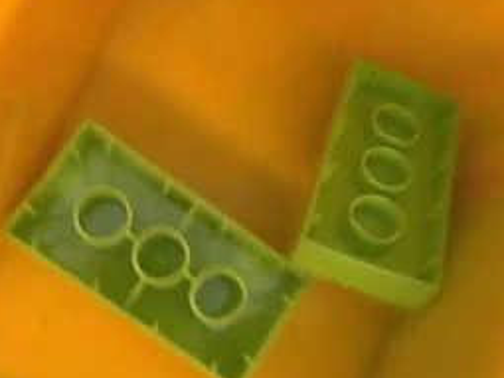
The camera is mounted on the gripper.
What's the minimum gripper opening that fits around the lime green plastic brick located at (131,234)? Answer: Roughly 2.9 cm
I'm curious how long the lime green plastic brick located at (131,234) is. Answer: Roughly 6.2 cm
